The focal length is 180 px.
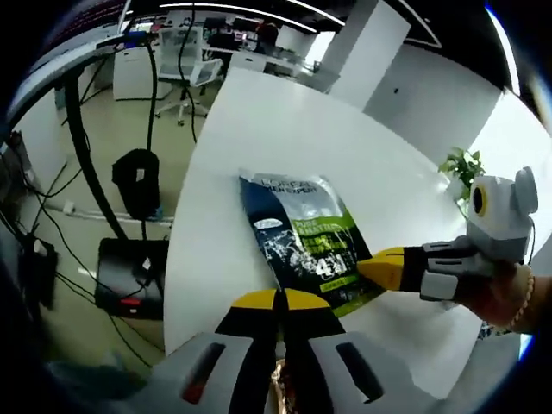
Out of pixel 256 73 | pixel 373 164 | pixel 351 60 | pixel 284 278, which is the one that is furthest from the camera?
pixel 351 60

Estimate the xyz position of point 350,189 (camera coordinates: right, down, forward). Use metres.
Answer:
(0.103, -0.026, 0.248)

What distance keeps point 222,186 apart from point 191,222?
4.9 centimetres

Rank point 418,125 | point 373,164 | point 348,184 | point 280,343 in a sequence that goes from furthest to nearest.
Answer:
1. point 418,125
2. point 373,164
3. point 348,184
4. point 280,343

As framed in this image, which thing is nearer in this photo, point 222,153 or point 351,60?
point 222,153

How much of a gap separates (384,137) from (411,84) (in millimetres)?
2824

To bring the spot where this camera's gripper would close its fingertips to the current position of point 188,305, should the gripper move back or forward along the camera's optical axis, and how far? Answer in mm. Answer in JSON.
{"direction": "back", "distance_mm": 30}

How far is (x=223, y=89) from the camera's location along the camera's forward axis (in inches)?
14.24

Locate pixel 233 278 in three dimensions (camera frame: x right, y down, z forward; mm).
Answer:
(-32, 50, 118)

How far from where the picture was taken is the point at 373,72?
193.1 cm

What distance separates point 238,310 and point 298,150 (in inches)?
9.32

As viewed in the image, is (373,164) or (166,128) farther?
(166,128)

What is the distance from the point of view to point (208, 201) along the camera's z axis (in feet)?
0.496

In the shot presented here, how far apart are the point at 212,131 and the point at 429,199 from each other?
0.586 meters

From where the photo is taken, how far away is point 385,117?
2.565 metres

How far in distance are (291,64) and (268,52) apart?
3.872 feet

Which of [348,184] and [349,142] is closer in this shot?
[348,184]

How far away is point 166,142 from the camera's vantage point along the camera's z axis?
50.04 inches

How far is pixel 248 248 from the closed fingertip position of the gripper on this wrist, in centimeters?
3.1

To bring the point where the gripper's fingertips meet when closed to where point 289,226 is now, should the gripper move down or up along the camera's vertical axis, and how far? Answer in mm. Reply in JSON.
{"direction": "up", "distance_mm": 34}

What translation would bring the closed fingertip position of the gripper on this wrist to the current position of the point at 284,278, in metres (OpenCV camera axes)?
(0.006, 0.002, 0.003)

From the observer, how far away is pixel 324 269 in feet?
0.462

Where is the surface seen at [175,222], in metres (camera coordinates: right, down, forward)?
(-0.082, 0.012, 0.127)

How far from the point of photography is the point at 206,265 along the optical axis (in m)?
0.117

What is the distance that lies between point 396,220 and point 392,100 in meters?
3.396

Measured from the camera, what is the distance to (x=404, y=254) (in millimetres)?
133

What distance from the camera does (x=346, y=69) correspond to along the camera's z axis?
6.392 feet
